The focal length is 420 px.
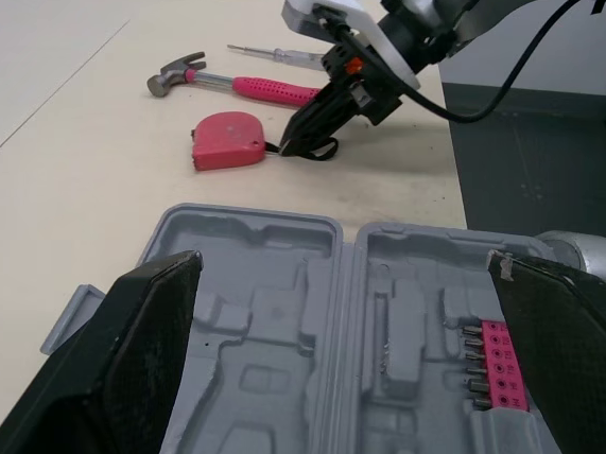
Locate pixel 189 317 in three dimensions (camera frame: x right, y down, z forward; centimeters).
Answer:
(-2.5, 2.0, 9.3)

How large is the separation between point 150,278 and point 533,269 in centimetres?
7.5

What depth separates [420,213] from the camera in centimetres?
30.2

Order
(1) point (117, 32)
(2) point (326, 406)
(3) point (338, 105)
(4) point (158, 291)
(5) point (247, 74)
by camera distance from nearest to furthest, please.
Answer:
(4) point (158, 291)
(2) point (326, 406)
(3) point (338, 105)
(5) point (247, 74)
(1) point (117, 32)

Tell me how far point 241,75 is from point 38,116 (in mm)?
199

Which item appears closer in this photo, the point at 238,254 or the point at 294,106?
the point at 238,254

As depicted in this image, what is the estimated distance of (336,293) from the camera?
0.761 ft

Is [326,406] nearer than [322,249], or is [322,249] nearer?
[326,406]

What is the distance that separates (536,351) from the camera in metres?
0.081

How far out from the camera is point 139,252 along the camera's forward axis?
28.2 centimetres

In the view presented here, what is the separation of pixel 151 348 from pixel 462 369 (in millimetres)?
189

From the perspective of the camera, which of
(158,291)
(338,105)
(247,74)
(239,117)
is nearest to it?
(158,291)

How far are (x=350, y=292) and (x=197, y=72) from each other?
0.305 meters

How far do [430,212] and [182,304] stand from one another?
247 mm

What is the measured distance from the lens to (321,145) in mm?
348

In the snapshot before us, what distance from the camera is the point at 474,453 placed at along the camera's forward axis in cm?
18.2

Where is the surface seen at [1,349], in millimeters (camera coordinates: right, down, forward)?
(-170, 69, 238)

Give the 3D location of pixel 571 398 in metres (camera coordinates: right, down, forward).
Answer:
(0.046, 0.030, 0.071)

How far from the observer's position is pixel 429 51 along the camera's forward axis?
284 millimetres

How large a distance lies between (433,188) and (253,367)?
0.628 feet

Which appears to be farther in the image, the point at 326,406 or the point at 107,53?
the point at 107,53

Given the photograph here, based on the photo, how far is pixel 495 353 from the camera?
0.208 m

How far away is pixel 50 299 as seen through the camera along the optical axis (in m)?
0.259
